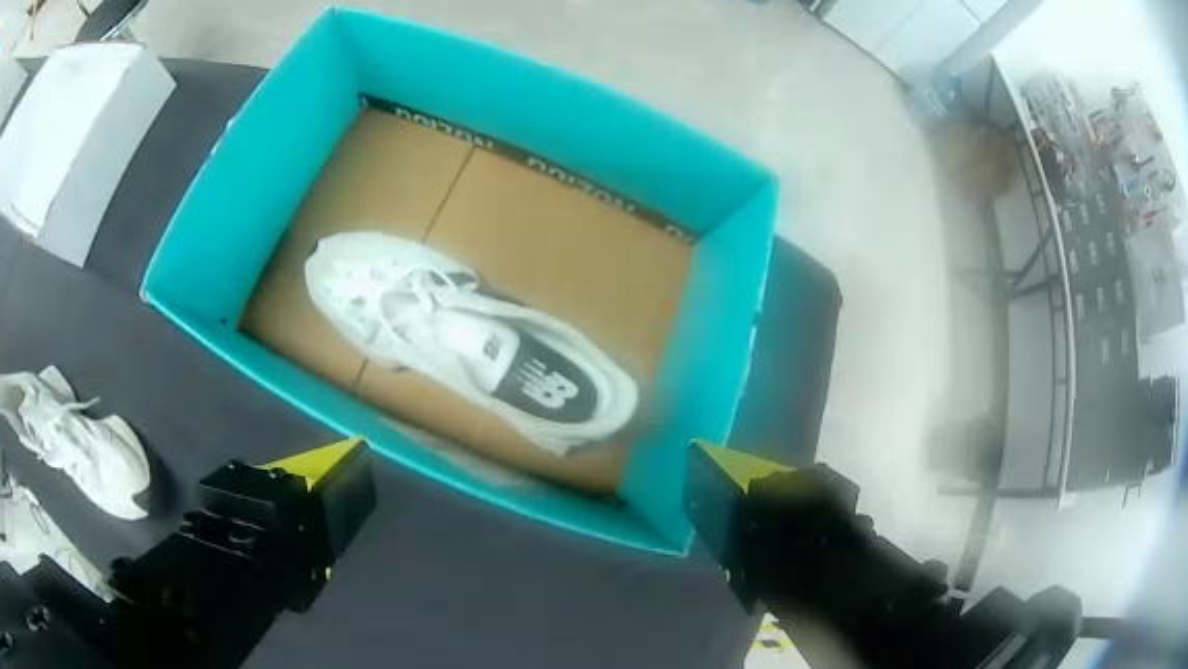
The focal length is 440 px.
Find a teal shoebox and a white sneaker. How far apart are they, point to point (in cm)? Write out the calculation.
Teal shoebox: pixel (624, 148), depth: about 35.2 cm
White sneaker: pixel (403, 302), depth: about 30.9 cm
Offset across the image: about 21.2 cm
Depth offset = 35.2 - 30.9 = 4.3 cm
Total distance = sqrt(offset across the image^2 + depth offset^2) = sqrt(21.2^2 + 4.3^2) = 21.6 cm
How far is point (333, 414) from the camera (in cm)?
24.0
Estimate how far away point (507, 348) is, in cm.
31.2
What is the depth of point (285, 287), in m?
0.374
